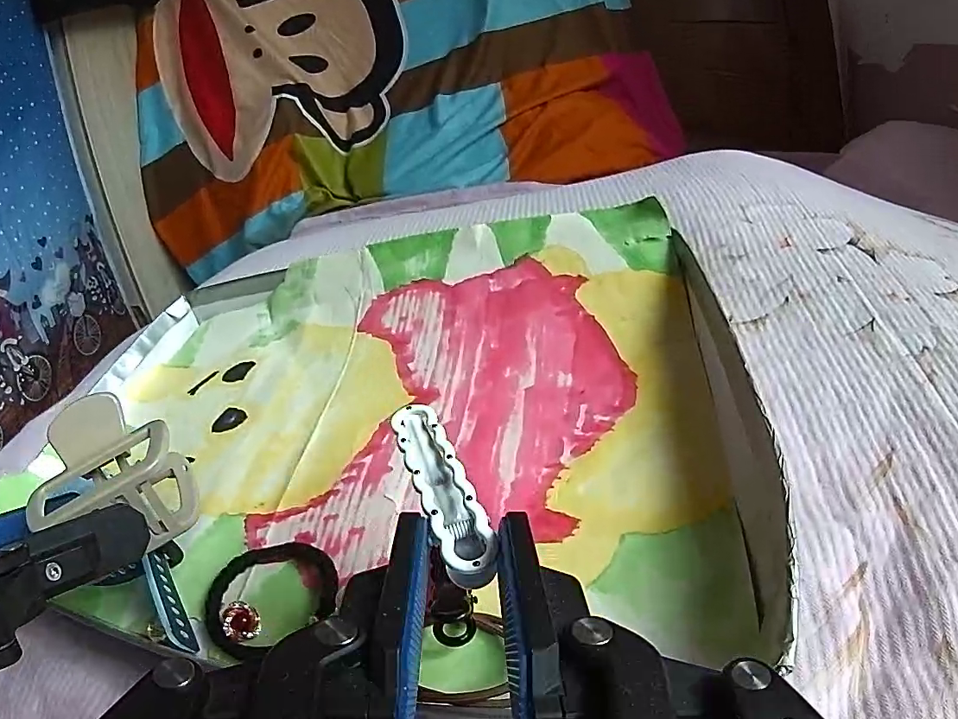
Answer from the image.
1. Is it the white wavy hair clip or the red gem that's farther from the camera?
The red gem.
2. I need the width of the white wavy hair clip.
1.3cm.
